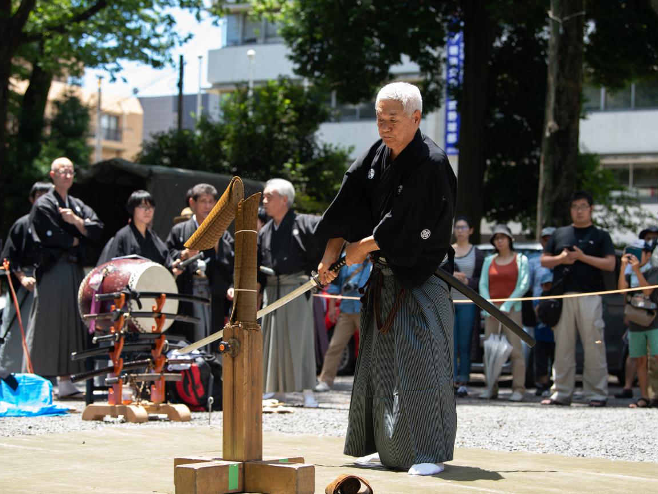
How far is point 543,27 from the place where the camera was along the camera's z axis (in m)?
36.2

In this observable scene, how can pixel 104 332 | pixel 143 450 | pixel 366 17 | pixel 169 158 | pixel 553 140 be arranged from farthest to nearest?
1. pixel 169 158
2. pixel 366 17
3. pixel 553 140
4. pixel 104 332
5. pixel 143 450

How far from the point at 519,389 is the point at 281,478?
1247cm

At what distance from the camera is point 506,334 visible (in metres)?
19.4

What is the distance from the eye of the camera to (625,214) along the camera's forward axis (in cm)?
4737

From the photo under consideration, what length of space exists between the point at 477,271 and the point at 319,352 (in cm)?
306

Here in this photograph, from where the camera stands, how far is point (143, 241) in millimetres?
16571

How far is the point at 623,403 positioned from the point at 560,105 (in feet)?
20.4

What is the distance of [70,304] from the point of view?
679 inches

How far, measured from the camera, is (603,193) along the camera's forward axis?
145ft

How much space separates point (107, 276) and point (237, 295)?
7365 millimetres

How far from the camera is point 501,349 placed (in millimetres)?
19147

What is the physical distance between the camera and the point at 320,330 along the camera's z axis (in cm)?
2252

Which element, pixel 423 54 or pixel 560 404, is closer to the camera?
pixel 560 404

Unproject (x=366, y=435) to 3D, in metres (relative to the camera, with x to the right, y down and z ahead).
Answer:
(0.19, 0.95, 9.22)

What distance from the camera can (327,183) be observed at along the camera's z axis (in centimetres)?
4272

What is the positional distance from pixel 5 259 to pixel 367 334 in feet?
27.6

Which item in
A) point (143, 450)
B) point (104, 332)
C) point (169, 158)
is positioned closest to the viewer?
point (143, 450)

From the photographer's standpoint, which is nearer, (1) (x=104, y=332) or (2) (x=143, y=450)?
(2) (x=143, y=450)

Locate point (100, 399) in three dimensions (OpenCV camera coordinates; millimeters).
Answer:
(-2053, 1365, 16354)

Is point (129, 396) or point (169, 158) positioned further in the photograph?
point (169, 158)

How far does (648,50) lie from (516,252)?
13.7m

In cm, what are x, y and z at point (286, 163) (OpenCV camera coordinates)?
(-98, -195, 4244)
